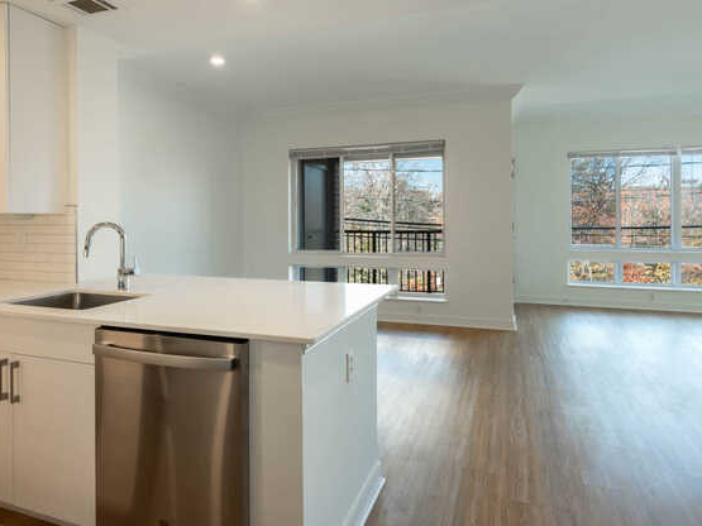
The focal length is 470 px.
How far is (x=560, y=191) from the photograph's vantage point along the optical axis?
22.7ft

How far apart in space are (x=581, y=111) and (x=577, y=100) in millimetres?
667

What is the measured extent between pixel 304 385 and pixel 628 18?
3670mm

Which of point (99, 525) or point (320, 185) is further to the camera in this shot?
point (320, 185)

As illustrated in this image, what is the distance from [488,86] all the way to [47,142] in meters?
4.22

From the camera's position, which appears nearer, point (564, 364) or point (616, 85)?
point (564, 364)

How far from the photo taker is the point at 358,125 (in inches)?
227

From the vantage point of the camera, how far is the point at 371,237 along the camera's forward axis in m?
6.04

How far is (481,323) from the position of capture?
548cm

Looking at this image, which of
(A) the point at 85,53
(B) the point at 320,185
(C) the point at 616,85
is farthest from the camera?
(B) the point at 320,185

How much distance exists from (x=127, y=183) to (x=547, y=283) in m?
5.78

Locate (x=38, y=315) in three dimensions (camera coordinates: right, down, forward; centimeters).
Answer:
(-113, 19, 167)

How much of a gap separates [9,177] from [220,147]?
359cm

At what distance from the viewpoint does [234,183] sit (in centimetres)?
609

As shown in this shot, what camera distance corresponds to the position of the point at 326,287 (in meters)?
2.30

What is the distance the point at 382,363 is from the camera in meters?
4.04

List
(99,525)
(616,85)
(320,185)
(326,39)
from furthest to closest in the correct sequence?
(320,185), (616,85), (326,39), (99,525)

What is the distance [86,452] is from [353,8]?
2.30 metres

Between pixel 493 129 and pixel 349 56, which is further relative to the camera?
pixel 493 129

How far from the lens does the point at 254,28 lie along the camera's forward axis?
260 cm

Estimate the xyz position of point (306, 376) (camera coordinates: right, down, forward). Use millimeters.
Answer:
(-134, 341, 1412)

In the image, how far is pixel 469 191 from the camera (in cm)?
545

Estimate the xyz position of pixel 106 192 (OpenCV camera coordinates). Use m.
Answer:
(-1.48, -0.43, 2.81)
